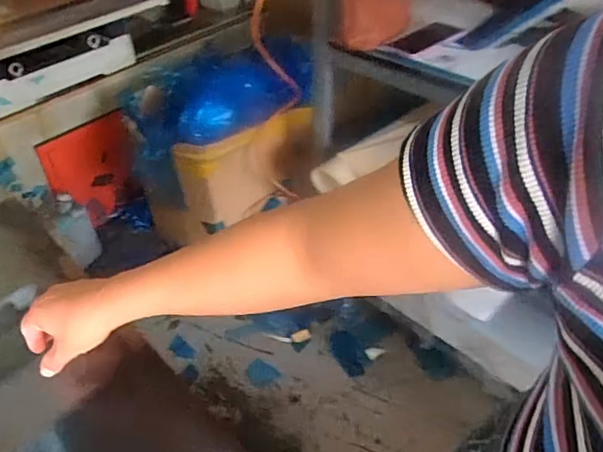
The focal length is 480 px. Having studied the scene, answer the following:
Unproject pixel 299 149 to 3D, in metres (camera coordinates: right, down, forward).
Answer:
(-0.006, -0.207, 1.295)

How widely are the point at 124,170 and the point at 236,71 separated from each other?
660mm

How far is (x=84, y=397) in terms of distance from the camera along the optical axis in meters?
0.51

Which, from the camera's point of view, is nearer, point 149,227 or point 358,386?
point 358,386

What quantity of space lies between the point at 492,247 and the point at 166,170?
1158 mm

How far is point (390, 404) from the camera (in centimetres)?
131.4

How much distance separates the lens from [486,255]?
0.24m

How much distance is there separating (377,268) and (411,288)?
24 mm

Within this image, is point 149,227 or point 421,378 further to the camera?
point 149,227

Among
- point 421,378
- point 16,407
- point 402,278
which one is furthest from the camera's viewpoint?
point 421,378

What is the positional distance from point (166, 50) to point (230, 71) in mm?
365

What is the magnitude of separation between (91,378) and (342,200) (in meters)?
0.36

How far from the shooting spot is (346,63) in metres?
0.92

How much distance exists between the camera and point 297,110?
3.933 feet

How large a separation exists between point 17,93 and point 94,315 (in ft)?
3.31

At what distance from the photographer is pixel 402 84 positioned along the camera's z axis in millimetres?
873

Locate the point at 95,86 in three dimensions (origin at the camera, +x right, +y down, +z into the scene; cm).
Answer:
(-59.3, -40.1, 130.9)

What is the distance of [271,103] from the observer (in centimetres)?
118.0

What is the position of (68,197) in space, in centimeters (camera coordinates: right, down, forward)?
(-74.1, -8.9, 146.4)

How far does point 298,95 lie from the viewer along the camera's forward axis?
117.1 centimetres

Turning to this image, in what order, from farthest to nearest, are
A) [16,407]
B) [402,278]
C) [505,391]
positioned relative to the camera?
[505,391] > [16,407] > [402,278]

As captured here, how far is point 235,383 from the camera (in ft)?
4.36
